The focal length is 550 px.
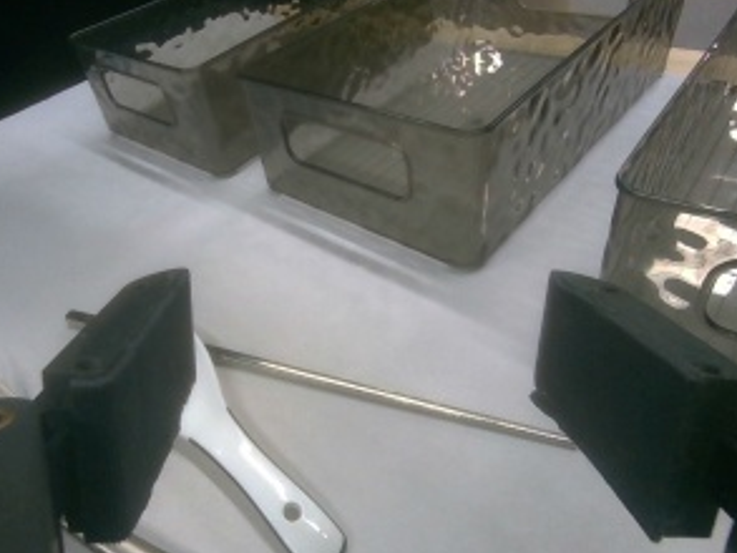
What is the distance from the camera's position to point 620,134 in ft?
1.145

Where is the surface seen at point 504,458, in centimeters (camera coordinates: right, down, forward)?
(4.8, 6.5, 20.1)

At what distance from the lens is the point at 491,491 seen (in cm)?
19.2

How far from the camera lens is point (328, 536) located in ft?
0.586

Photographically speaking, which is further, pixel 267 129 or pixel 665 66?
pixel 665 66

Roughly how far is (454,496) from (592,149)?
0.235 meters

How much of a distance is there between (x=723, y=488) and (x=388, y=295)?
0.644 feet

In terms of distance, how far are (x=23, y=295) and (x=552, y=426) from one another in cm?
27.5

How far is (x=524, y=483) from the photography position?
194 mm

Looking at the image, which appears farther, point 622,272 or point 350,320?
point 350,320

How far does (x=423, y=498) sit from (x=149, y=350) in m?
0.143

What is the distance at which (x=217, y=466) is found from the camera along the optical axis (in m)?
0.197

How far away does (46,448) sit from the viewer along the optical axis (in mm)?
61

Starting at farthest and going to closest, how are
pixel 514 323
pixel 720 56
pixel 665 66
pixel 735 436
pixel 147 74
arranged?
pixel 665 66
pixel 147 74
pixel 720 56
pixel 514 323
pixel 735 436

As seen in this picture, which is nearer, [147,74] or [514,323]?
[514,323]

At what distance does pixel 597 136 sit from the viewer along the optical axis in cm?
33.4

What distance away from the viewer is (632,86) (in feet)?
1.153

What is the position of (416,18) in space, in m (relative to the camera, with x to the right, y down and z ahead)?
(0.034, -0.189, 0.400)

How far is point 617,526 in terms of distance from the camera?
18.2 cm

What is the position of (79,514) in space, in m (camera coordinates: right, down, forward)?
(-0.036, 0.030, 0.066)

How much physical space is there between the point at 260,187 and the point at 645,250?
9.04 inches

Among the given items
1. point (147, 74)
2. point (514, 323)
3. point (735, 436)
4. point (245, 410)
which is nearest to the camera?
point (735, 436)

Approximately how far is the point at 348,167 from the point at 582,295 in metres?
0.204
